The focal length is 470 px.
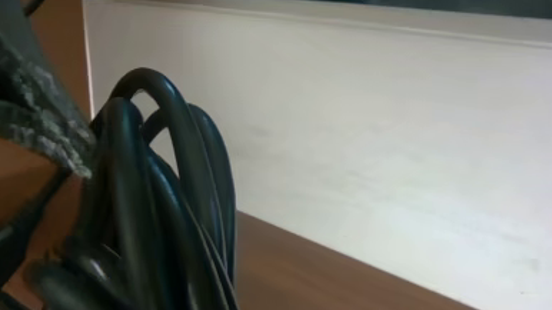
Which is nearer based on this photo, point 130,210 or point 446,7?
point 130,210

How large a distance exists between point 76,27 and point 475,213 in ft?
2.915

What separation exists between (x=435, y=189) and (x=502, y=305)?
0.603ft

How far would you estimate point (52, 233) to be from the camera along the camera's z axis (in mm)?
765

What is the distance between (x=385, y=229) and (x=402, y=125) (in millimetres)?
166

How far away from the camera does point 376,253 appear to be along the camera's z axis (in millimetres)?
745

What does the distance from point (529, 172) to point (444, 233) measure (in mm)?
142

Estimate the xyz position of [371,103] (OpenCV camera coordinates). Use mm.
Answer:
(137, -73, 695)

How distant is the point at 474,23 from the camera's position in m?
0.611

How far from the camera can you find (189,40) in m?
0.876

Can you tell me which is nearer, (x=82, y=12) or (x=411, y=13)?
(x=411, y=13)

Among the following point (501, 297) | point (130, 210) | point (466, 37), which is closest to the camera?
point (130, 210)

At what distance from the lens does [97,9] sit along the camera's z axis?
101.2cm

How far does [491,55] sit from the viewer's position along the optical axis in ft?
1.932

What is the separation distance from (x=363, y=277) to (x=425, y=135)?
23.9 centimetres

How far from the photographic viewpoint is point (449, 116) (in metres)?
0.633

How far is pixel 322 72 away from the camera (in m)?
0.729

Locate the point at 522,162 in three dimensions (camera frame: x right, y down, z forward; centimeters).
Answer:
(30.4, 1.0, 59.4)

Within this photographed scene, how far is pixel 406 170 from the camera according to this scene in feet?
2.248

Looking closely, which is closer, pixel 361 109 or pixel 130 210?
pixel 130 210

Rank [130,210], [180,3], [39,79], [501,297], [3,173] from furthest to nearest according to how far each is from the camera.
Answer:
[3,173] → [180,3] → [501,297] → [39,79] → [130,210]

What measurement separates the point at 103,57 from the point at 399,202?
2.384ft

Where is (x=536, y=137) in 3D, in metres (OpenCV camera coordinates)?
(0.312, -0.019, 0.579)
